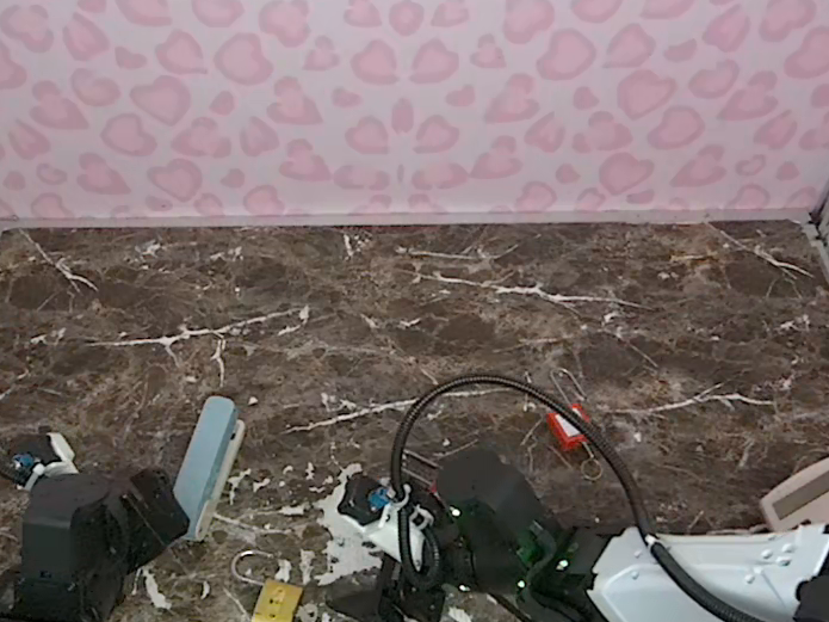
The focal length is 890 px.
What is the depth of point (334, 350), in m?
1.096
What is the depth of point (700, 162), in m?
1.201
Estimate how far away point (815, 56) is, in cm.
108.0
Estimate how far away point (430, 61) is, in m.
1.080
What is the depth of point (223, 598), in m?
0.898
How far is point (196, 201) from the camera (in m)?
1.249
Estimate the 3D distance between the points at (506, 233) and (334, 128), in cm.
27.6
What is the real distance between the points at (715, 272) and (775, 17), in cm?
32.2
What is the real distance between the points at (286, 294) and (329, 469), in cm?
26.3
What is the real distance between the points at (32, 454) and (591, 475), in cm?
58.2
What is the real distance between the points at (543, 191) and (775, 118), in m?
0.306
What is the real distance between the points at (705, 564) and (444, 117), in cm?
71.3
